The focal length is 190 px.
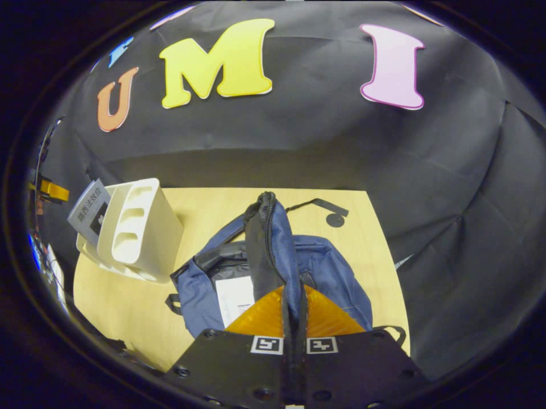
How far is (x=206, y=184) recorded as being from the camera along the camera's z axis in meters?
0.676

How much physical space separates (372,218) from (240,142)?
1.574 feet

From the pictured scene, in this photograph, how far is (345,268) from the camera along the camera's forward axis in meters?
0.360

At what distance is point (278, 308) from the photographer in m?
0.098

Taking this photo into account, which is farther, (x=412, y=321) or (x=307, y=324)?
(x=412, y=321)

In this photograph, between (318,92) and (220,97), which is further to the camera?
(220,97)

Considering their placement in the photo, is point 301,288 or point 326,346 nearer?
point 326,346

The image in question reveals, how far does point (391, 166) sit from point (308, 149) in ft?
0.901

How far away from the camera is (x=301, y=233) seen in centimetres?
50.5

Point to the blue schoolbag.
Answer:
[273, 267]

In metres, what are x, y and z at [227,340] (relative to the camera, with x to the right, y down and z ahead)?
(-0.023, 0.068, 0.060)

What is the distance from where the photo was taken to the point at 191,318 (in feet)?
0.981

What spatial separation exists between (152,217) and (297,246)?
1.163 ft

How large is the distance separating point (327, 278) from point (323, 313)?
0.291 metres

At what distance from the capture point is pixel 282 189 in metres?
0.658

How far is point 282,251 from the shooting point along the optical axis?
13.4cm

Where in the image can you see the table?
(119, 307)

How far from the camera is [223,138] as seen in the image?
0.516m

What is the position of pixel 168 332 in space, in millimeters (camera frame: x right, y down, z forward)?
(-266, 332, 288)
